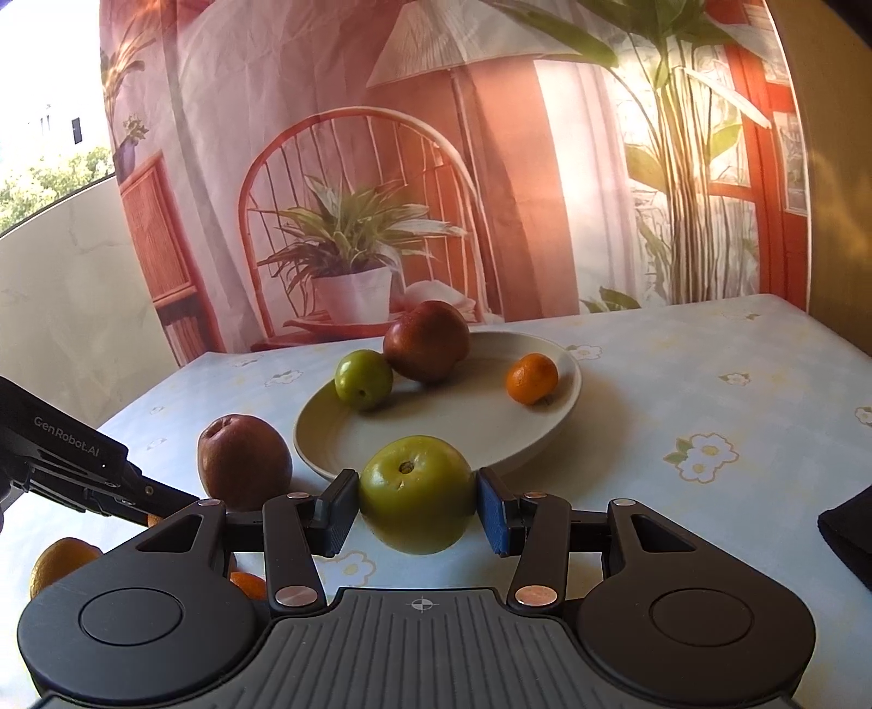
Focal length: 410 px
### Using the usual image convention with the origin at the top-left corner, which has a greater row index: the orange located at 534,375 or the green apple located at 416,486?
The green apple.

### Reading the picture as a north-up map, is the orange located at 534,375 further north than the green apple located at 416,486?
Yes.

